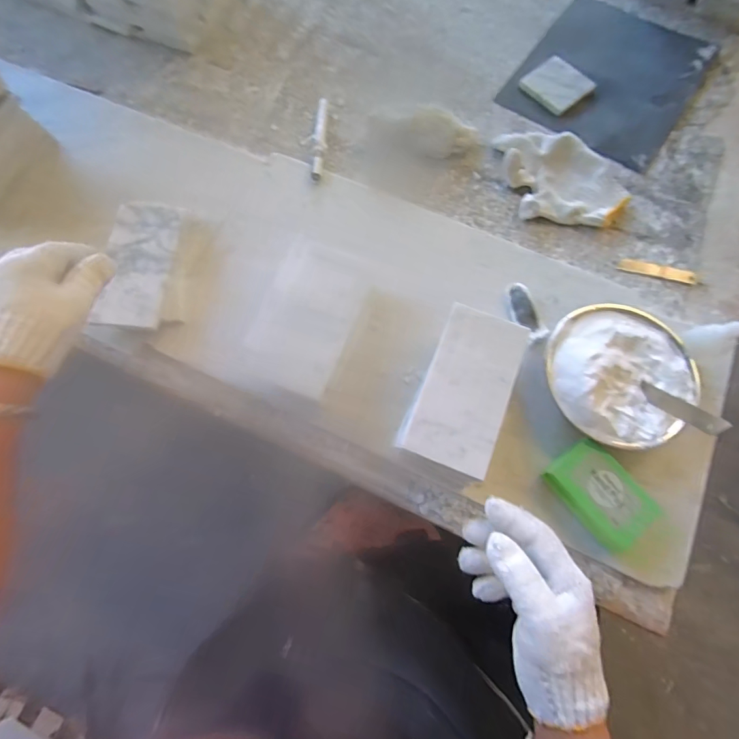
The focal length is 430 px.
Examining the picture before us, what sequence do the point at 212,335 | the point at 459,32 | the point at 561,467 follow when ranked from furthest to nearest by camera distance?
the point at 459,32 → the point at 212,335 → the point at 561,467

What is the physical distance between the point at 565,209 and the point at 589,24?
1.152 feet

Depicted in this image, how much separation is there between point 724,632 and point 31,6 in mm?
2180

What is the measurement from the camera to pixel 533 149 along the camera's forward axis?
55.4 centimetres

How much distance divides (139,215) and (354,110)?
0.329 metres

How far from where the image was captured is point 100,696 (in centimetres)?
57.7

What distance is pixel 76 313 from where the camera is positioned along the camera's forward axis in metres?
0.342

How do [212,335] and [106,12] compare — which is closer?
[212,335]

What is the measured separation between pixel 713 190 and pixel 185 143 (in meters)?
0.707

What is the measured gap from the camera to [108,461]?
0.605 meters

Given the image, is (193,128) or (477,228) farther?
(193,128)

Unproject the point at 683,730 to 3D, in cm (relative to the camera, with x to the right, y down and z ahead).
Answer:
(83.9, 96.5, 114.0)

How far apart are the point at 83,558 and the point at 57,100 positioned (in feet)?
2.083

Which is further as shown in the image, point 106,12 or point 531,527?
point 106,12

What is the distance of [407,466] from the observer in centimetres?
45.5

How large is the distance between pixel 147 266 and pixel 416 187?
1.108 feet

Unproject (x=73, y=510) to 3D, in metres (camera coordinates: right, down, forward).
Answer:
(-0.400, 0.190, 0.577)

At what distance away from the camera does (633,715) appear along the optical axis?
120.5 centimetres

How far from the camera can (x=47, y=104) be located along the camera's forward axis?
587 millimetres

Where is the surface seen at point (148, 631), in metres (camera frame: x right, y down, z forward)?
(-0.330, 0.392, 0.638)

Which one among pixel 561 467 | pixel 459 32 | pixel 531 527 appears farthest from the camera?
pixel 459 32

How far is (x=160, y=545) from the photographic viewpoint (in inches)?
25.80

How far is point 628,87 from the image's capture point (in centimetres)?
60.8
